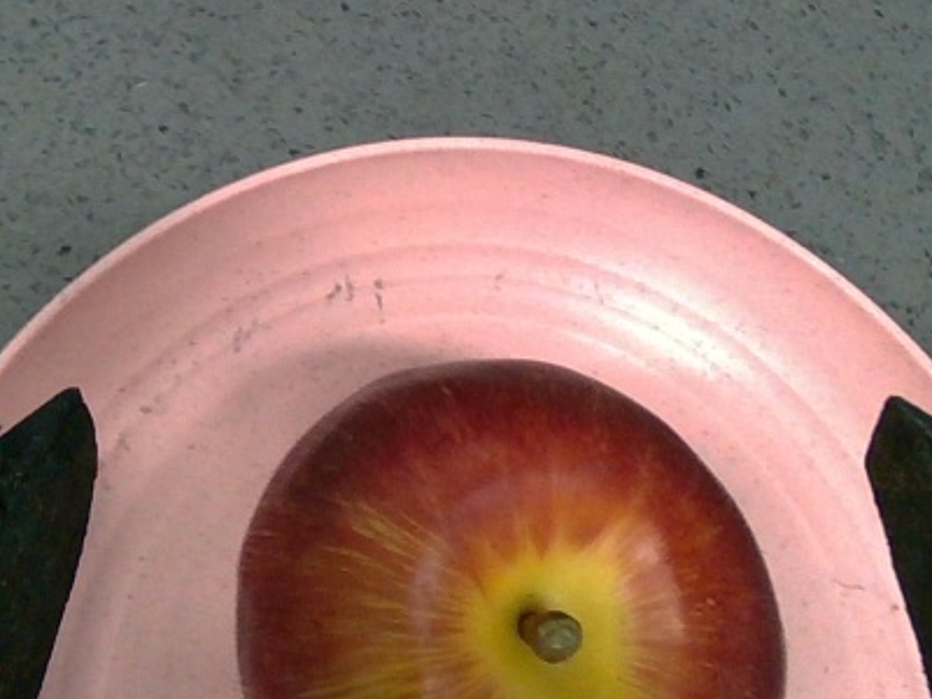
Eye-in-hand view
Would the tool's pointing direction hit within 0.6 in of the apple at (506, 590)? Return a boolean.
False

